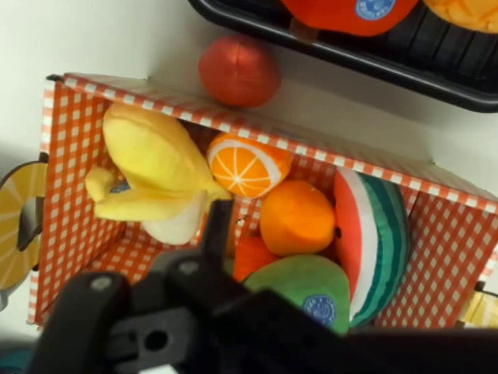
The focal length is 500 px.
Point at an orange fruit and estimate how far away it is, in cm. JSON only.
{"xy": [251, 166], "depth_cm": 32.5}
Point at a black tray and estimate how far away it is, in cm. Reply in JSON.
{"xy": [481, 72], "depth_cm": 32.6}
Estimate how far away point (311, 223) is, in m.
0.33
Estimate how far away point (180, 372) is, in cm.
11.6
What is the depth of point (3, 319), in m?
0.48
